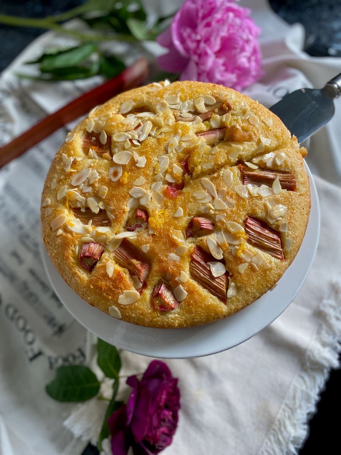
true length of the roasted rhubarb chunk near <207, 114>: 0.050 m.
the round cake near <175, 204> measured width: 0.224 m.
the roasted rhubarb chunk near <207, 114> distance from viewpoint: 0.502 m.
